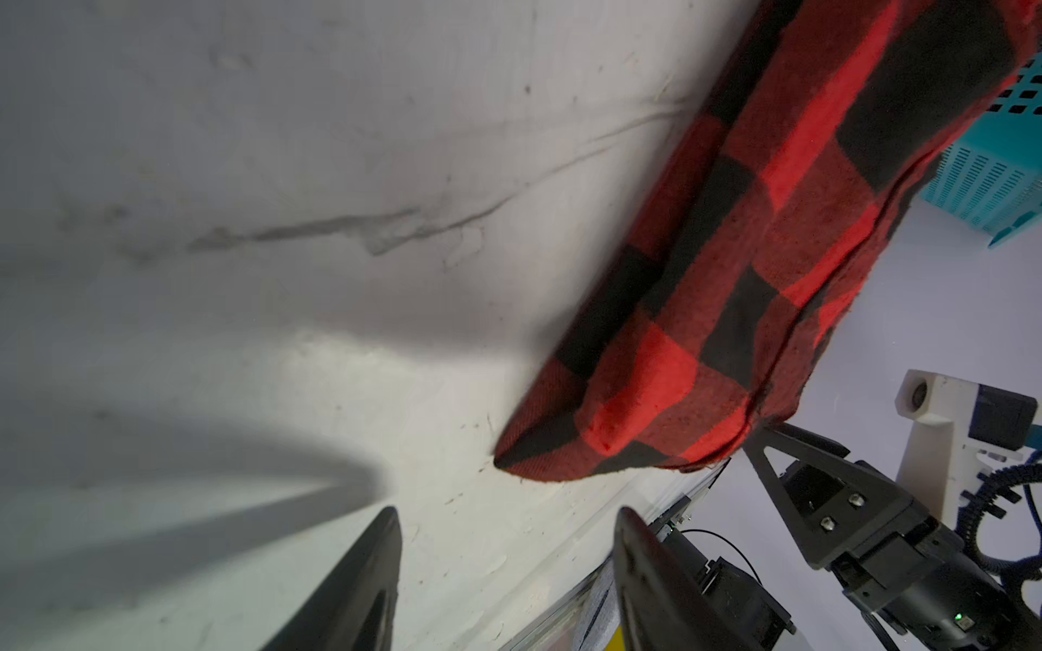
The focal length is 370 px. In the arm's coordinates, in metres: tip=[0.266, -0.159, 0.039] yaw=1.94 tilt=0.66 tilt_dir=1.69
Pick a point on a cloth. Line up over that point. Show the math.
Cloth: pixel (852, 87)
Spot straight below the gripper: (454, 454)
Offset right in the image ~ 0.099 m
Offset up in the image ~ 0.088 m
Image right, in the arm's axes = (cos(yaw), sin(yaw)) = (cos(1.94), sin(1.94)) = (-0.361, 0.933)
Image up, in the arm's axes = (-sin(yaw), cos(yaw)) = (-0.933, -0.361)
Move = offset right * image right + offset up * image up = 0.099 * (-0.361, 0.933) + 0.088 * (-0.933, -0.361) = (-0.118, 0.061) m
Goal = tip + move = (0.266, -0.159) + (-0.118, 0.061) = (0.148, -0.098) m
Length of the move = sqrt((-0.118)**2 + 0.061**2) = 0.133 m
Lined up already (within 0.02 m)? 0.133 >= 0.02, so no
